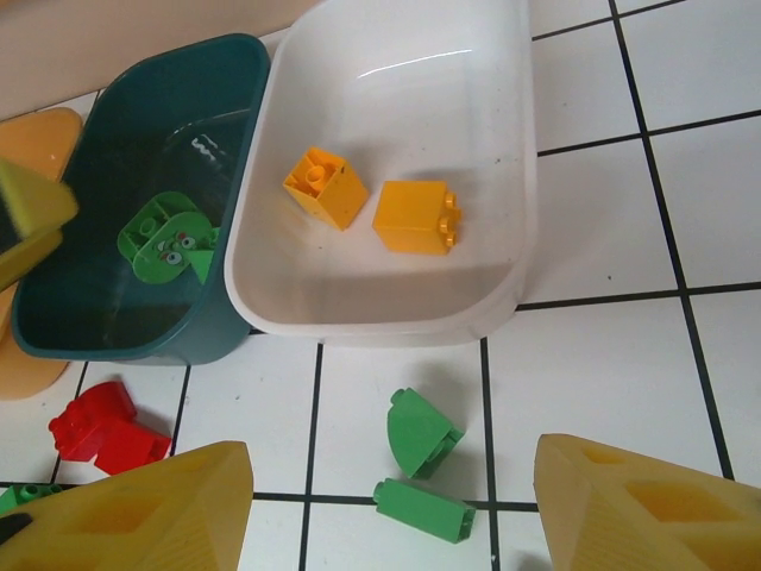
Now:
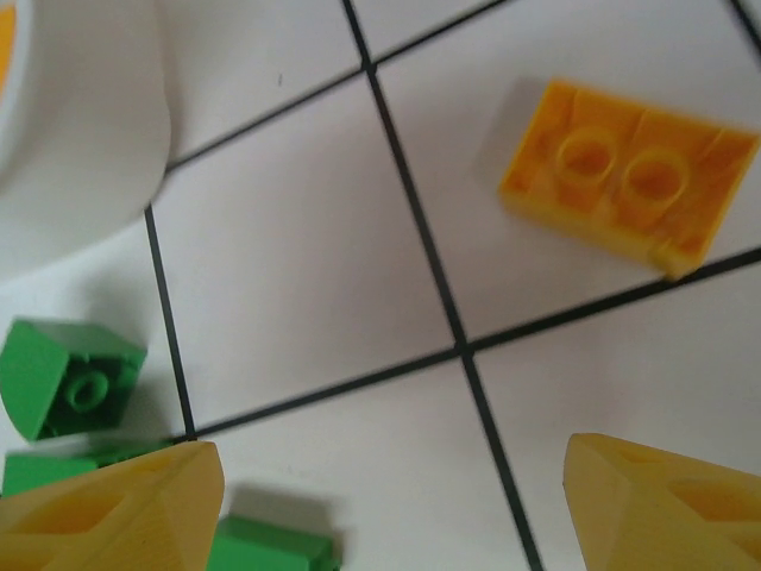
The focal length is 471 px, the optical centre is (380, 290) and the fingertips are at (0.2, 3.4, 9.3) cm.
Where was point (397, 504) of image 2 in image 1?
out of view
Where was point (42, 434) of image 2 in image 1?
[414, 474]
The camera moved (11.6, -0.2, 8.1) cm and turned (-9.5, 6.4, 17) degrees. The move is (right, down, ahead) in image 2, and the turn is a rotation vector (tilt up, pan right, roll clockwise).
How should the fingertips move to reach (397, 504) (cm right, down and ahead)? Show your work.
Same point in image 1: out of view, so can't triangulate
Estimated depth ≈ 13.7 cm
Right of the camera = (x - centre x) · depth / focal length = (397 - 380) · 13.7 / 471 = 0.5 cm
Down from the camera = (y - centre y) · depth / focal length = (504 - 290) · 13.7 / 471 = 6.2 cm
Offset = (right, down, depth) - fingertips = (0.5, 6.2, 13.7) - (0.2, 3.4, 9.3) = (0.3, 2.8, 4.4) cm
Is that point where the fingertips would close? no
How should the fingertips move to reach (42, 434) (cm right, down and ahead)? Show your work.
Same point in image 1: (414, 474)
Lens distortion: small
Corrected for the turn = (414, 474) rotated by (9.5, -6.4, -17) degrees = (400, 380)
Shift in x = 400 - 42 = 358 px
Pixels from centre = 400 - 380 = 20 px
Depth = (focal length · move right - pixels from centre · move ahead) / shift = (471 · 11.6 - 20 · 8.1) / 358 = (5463.6 - 162) / 358 = 5301.6 / 358 = 14.8 cm
Right of the camera ≈ -10.8 cm
Down from the camera ≈ 4.6 cm
Offset = (right, down, depth) - fingertips = (-10.8, 4.6, 14.8) - (0.2, 3.4, 9.3) = (-11.0, 1.2, 5.5) cm
Is that point where the fingertips would close? no
